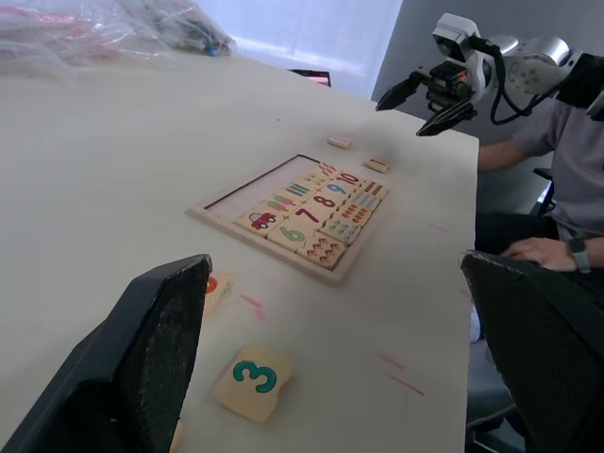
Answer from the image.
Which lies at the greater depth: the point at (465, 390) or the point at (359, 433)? The point at (465, 390).
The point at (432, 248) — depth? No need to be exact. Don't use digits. Thirty-three centimetres.
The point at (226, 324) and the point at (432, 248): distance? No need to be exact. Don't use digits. Twenty-one centimetres.
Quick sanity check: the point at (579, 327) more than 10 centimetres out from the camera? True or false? False.
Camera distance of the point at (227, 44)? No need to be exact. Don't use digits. Eighty centimetres.
